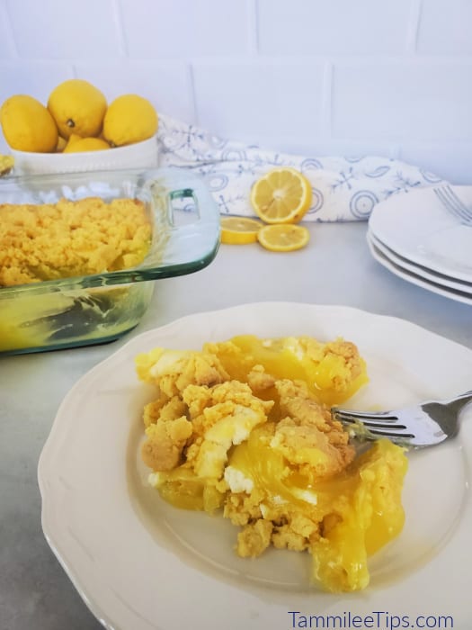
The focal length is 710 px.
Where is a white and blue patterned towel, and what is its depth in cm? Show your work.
Position in the image: (252, 163)
Endpoints: (160, 152), (438, 182)
Size in pixels = √((438 − 160)² + (182 − 152)²) = 280 px
Real size ≈ 30.2 cm
Distance = focal length × real size ÷ size in pixels = 710 × 30.2 ÷ 280 = 76.6 cm
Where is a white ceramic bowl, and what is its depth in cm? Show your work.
Position in the image: (87, 159)
Endpoints: (15, 166), (155, 154)
Size in pixels = √((155 − 15)² + (166 − 154)²) = 141 px
Real size ≈ 14.3 cm
Distance = focal length × real size ÷ size in pixels = 710 × 14.3 ÷ 141 = 72.0 cm
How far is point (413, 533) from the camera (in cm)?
44.2
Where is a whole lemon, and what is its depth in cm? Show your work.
Position in the image: (77, 108)
Endpoints: (58, 85), (98, 133)
Size in pixels = √((98 − 58)² + (133 − 85)²) = 62 px
Real size ≈ 6.3 cm
Distance = focal length × real size ÷ size in pixels = 710 × 6.3 ÷ 62 = 72.1 cm
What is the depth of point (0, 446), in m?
0.504
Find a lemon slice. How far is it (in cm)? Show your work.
Position in the image: (281, 195)
Endpoints: (252, 204), (310, 186)
Size in pixels = √((310 − 252)² + (204 − 186)²) = 61 px
Real size ≈ 6.4 cm
Distance = focal length × real size ÷ size in pixels = 710 × 6.4 ÷ 61 = 74.5 cm
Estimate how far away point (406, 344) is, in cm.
54.3
